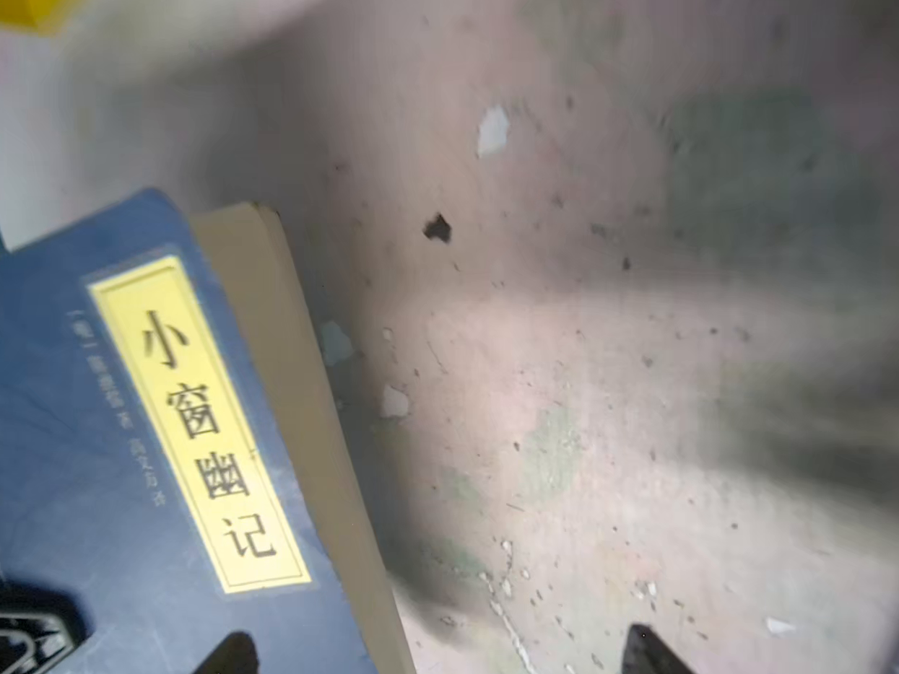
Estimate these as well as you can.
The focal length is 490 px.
With respect to the gripper, is the dark navy book at (70, 375) located on the left or on the right?
left
For the hand to aim right at the dark navy book at (70, 375), up or down according to its camera?
up
